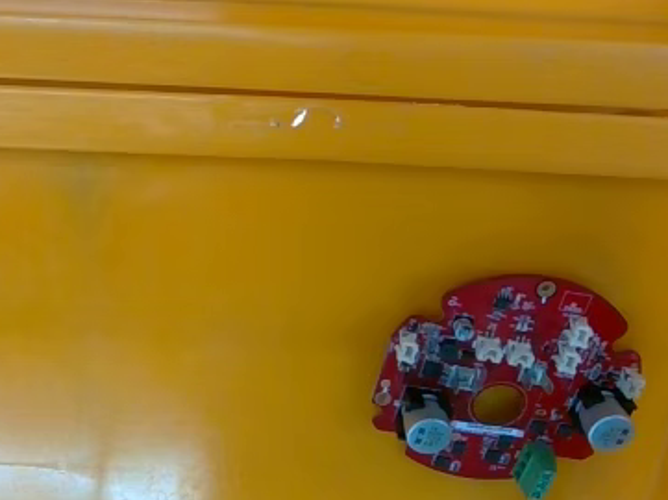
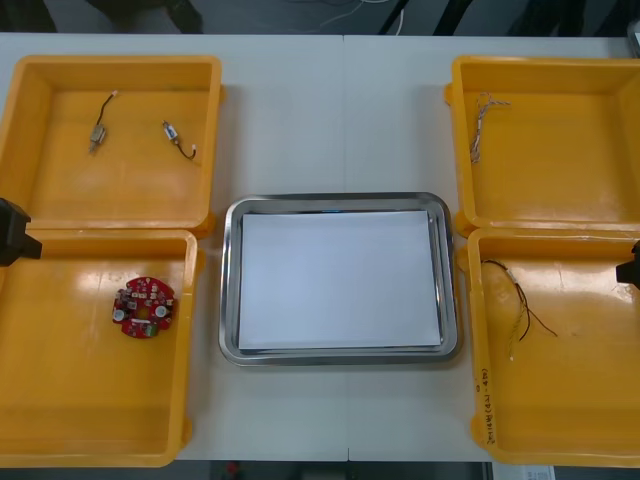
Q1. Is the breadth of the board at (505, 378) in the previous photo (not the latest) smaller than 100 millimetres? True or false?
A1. true

